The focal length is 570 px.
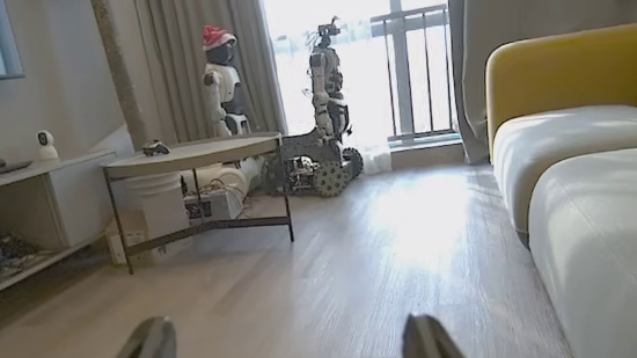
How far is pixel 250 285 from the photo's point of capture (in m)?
2.00

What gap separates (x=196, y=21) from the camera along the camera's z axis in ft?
12.46

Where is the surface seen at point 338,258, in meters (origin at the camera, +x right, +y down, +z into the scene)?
(0.074, 0.304, 2.150)

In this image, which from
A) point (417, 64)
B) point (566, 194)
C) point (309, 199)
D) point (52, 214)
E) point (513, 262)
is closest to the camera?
point (566, 194)

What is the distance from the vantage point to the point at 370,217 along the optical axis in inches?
106.42

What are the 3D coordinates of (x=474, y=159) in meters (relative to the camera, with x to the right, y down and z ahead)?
(0.938, -0.107, 3.594)

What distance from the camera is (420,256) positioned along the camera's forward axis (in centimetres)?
203.1

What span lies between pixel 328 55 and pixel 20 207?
6.365 ft

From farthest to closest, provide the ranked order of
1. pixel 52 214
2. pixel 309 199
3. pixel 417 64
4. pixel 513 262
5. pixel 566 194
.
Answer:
pixel 417 64 → pixel 309 199 → pixel 52 214 → pixel 513 262 → pixel 566 194

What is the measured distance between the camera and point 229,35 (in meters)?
3.62

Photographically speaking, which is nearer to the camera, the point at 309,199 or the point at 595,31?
the point at 595,31

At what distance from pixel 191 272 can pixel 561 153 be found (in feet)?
4.56

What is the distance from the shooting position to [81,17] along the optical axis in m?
3.14

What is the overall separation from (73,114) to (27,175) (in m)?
0.87

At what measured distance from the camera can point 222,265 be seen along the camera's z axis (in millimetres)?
2294

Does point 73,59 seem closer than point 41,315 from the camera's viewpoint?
No

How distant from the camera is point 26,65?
2677mm

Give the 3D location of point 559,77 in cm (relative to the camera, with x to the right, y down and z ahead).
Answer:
(108.2, -44.9, 272.5)

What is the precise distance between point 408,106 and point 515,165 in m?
2.14

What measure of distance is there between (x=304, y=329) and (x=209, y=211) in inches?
58.94

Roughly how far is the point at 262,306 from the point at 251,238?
90.9cm

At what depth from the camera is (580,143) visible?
1.72 metres

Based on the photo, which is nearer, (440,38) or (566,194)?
(566,194)
